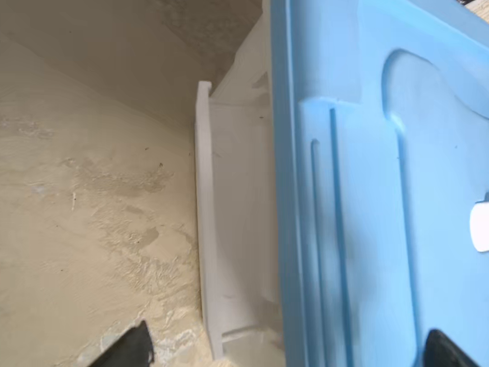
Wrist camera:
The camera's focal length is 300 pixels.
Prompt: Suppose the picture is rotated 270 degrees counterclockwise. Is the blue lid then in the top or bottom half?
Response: bottom

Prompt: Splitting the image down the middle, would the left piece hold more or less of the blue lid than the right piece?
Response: less

